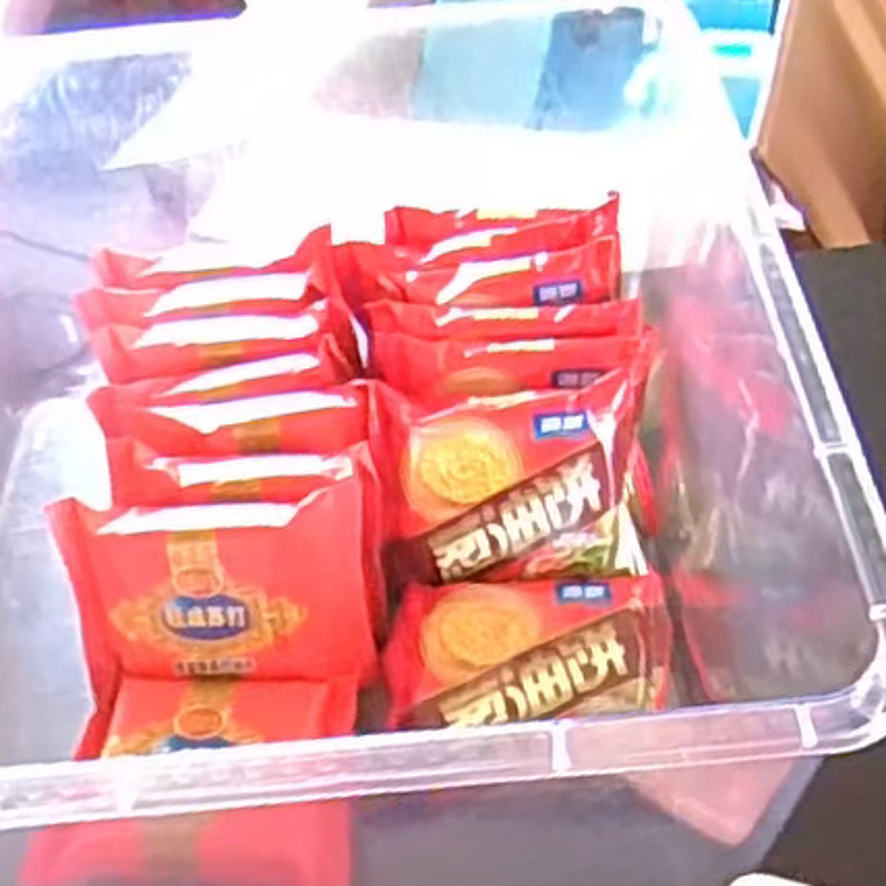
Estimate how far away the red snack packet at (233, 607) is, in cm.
37.9
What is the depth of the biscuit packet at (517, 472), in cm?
40.6
